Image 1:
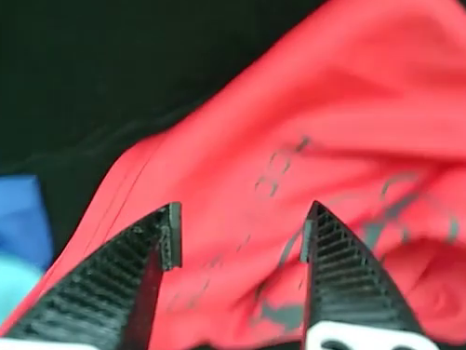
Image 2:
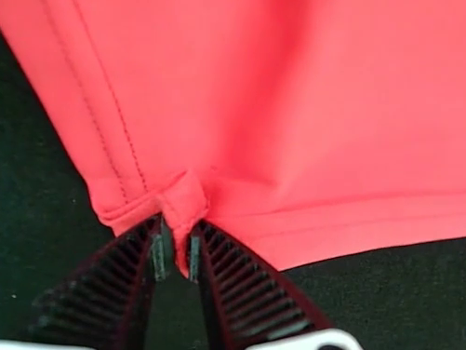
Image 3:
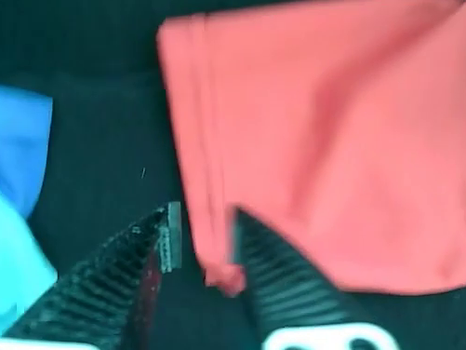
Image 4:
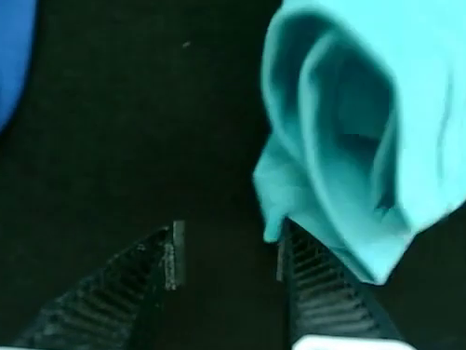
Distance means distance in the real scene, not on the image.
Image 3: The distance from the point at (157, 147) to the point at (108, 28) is 6 centimeters.
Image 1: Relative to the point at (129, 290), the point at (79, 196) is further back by 17 centimeters.
